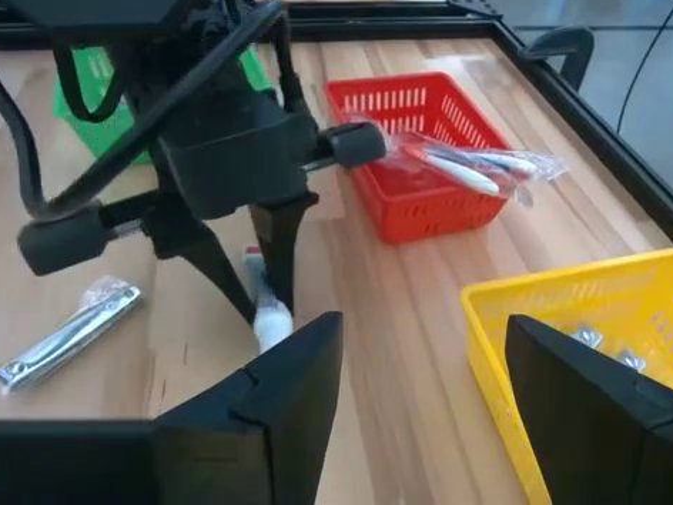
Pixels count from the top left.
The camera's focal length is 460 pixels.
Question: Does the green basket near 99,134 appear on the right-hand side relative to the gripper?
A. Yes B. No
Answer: B

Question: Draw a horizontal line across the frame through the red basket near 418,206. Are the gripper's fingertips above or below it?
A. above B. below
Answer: B

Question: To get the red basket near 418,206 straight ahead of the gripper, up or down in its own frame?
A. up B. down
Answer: B

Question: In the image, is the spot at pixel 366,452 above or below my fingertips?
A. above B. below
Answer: B

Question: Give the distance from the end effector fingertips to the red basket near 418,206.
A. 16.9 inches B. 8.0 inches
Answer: B

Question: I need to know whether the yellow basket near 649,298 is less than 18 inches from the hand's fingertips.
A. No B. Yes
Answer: B

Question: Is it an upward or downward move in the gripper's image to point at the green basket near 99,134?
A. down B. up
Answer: B

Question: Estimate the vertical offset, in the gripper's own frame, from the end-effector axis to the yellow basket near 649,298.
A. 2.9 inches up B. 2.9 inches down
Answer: B

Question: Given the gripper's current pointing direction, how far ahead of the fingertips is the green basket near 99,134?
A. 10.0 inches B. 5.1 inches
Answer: A

